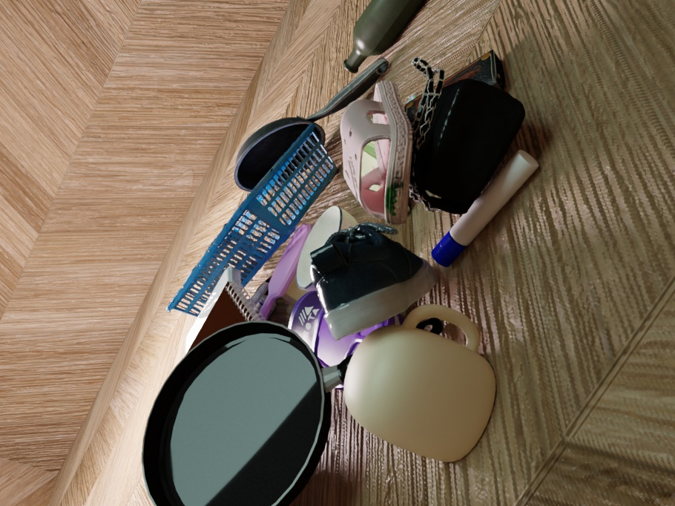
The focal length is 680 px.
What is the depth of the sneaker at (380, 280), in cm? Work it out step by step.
Edges: (324, 317), (433, 270)
True size parallel to the image plane ~ 10.9 cm
Size in the image = sqrt((433 - 324)**2 + (317 - 270)**2) = 119 px
Depth = focal length * true size / size in the image = 680 * 10.9 / 119 = 62.3 cm
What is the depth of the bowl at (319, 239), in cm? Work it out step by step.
Edges: (349, 213), (297, 286)
True size parallel to the image plane ~ 11.8 cm
Size in the image = sqrt((349 - 297)**2 + (286 - 213)**2) = 90 px
Depth = focal length * true size / size in the image = 680 * 11.8 / 90 = 89.2 cm
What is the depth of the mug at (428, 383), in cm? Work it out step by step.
Edges: (434, 304), (434, 460)
True size parallel to the image plane ~ 12.7 cm
Size in the image = 460 - 304 = 156 px
Depth = focal length * true size / size in the image = 680 * 12.7 / 156 = 55.4 cm
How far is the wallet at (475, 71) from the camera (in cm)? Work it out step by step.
Edges: (405, 102), (503, 70)
True size parallel to the image plane ~ 11.7 cm
Size in the image = sqrt((503 - 405)**2 + (102 - 70)**2) = 103 px
Depth = focal length * true size / size in the image = 680 * 11.7 / 103 = 77.2 cm
